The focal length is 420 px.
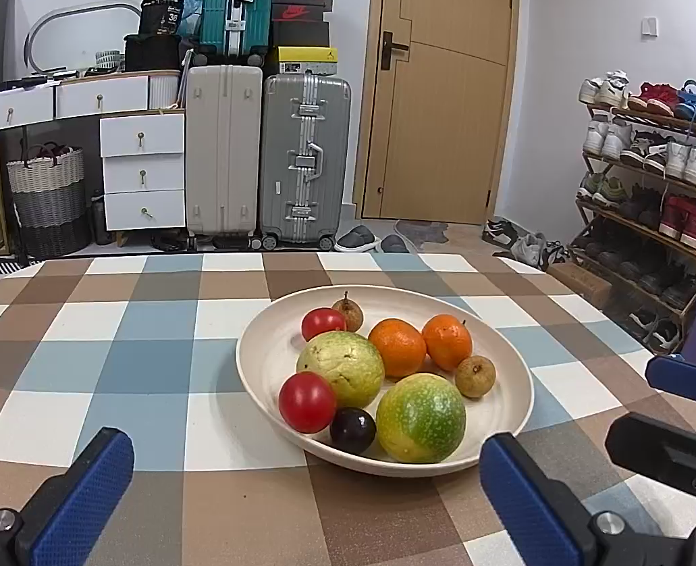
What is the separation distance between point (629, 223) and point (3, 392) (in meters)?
1.759

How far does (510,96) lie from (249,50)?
1609 mm

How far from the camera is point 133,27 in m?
1.502

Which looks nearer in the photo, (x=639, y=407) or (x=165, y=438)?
(x=165, y=438)

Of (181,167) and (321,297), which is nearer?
(321,297)

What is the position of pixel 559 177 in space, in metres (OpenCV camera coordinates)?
(1.156, -0.584, 2.005)

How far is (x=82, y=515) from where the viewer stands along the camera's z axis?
6.5 cm

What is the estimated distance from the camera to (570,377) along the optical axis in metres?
0.311

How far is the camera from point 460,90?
7.076ft

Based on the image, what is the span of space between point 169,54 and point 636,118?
6.127ft

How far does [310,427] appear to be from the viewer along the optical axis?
0.190 metres

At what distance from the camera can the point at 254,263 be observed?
44.4 centimetres

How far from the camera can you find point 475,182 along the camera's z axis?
2.444 metres

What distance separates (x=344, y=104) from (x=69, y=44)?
1.391m

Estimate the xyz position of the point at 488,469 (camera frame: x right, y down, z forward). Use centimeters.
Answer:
(4.1, 5.1, 10.4)

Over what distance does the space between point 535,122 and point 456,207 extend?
2.428 ft

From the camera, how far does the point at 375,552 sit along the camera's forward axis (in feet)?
0.528

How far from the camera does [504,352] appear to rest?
0.293 m

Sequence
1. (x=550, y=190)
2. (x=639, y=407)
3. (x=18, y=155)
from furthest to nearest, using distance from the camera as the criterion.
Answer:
(x=550, y=190), (x=18, y=155), (x=639, y=407)

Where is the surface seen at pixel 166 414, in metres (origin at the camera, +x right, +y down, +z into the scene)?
(-0.108, 0.078, 0.223)

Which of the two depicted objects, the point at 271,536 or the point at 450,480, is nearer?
the point at 271,536

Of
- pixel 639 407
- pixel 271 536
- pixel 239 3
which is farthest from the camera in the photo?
pixel 239 3

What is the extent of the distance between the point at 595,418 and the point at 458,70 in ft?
7.555
